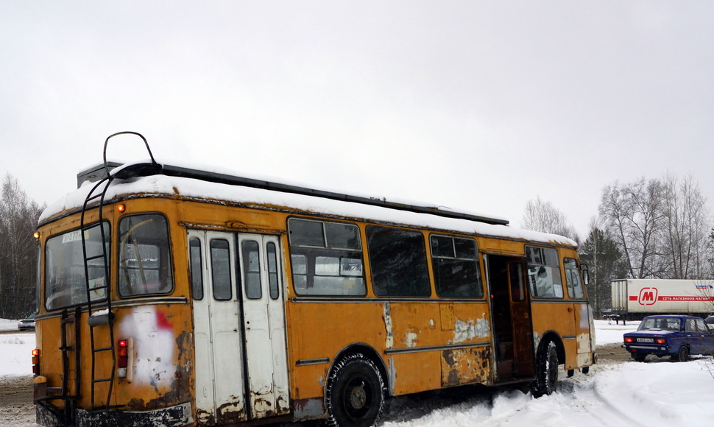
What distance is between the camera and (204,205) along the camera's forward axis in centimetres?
696

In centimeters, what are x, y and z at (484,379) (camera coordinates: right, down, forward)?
(232, 302, 1110)

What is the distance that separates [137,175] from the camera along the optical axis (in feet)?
23.0

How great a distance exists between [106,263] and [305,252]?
251 centimetres

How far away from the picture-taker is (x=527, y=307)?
12249 mm

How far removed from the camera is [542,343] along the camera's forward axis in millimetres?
12495

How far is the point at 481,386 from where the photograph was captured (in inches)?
523

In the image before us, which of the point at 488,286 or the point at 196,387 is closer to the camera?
the point at 196,387

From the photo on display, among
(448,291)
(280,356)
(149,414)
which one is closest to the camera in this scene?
(149,414)

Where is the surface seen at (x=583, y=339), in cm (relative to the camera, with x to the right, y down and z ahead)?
(520, 291, 1412)

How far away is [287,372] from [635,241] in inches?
2559

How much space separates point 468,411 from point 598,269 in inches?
2413

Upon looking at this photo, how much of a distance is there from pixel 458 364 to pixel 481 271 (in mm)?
1889

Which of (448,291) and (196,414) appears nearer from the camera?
(196,414)

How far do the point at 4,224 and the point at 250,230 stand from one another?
5627cm

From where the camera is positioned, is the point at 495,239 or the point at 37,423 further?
the point at 495,239

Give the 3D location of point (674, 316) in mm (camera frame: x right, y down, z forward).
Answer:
(10319, 3367, 20043)

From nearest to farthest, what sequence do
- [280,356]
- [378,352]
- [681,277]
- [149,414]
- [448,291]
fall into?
[149,414] < [280,356] < [378,352] < [448,291] < [681,277]

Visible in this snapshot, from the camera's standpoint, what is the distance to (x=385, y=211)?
9.62m

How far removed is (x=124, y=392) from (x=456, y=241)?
6.46 m

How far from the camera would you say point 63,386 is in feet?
22.0

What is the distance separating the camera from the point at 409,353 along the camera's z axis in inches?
368

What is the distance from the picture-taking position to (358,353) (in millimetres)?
8528
